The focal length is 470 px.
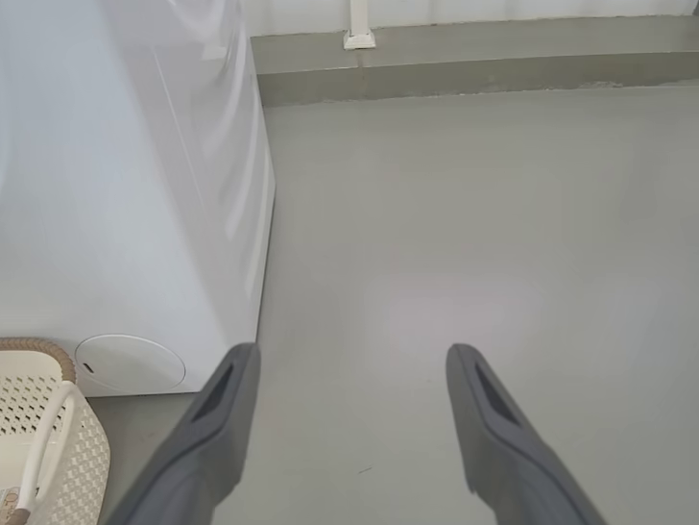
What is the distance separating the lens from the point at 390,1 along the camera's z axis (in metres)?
0.988

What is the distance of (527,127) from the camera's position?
83.8 cm

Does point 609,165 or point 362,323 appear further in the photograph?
point 609,165

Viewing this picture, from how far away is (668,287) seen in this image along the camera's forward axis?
56.7 centimetres

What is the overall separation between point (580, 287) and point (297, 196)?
0.415 metres

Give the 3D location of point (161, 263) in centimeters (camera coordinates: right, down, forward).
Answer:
(-14.1, 0.1, 34.5)

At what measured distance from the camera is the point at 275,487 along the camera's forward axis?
424 mm

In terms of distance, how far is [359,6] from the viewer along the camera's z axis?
2.895 ft

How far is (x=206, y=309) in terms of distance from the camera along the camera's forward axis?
15.14 inches

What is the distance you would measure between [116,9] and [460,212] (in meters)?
0.529

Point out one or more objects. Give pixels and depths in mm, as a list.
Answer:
- washing machine [108,177]: 293 mm

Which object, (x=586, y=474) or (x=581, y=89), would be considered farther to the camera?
(x=581, y=89)

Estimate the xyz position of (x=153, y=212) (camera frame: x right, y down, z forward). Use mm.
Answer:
(-133, -33, 314)

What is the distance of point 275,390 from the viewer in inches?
19.52

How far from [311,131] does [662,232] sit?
22.63 inches

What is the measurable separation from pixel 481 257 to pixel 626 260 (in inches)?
7.10

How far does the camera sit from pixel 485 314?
55.2cm

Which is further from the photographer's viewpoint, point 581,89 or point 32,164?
point 581,89
